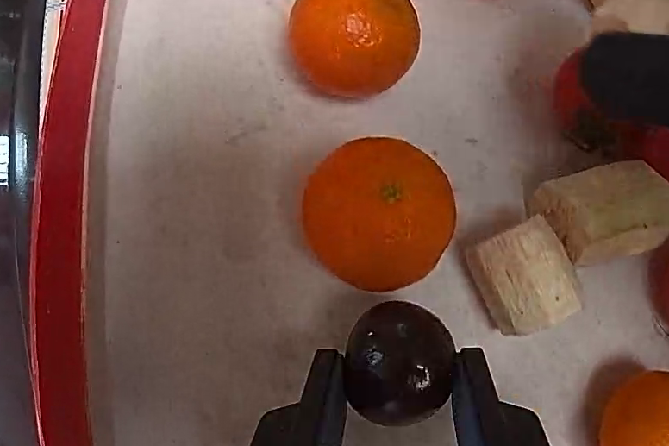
Input: Estimate the distance from the camera to the orange located at x=378, y=204.
Output: 11.5cm
Input: Quick check: width of the orange located at x=378, y=204?
Output: 3.5cm
Input: How far does the dark fruit located at x=397, y=375 lie from the point of view of this shot?
Output: 11.0cm
Input: Quick check: the dark fruit located at x=397, y=375 wider than 1cm? Answer yes or no.
Output: yes
